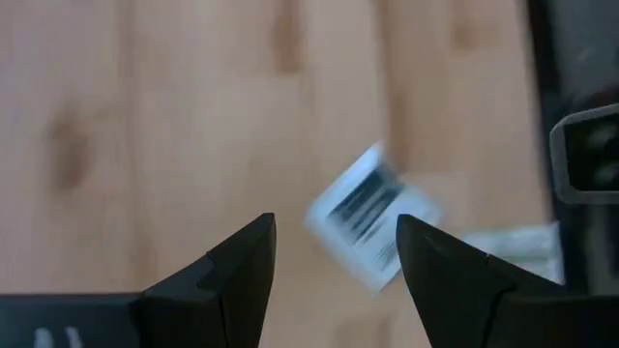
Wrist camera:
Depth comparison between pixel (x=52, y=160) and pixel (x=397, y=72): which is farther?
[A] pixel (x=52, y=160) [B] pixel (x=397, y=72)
[B] pixel (x=397, y=72)
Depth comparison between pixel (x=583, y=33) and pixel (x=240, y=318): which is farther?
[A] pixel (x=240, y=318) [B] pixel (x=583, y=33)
[B] pixel (x=583, y=33)
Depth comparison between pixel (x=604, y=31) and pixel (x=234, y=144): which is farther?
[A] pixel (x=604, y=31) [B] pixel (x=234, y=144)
[A] pixel (x=604, y=31)
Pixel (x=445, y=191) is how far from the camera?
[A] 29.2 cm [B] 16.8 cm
[B] 16.8 cm
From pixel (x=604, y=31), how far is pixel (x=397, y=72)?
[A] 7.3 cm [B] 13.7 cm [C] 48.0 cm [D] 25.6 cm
[B] 13.7 cm
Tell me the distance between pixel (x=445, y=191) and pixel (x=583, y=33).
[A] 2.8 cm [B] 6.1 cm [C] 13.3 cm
[C] 13.3 cm
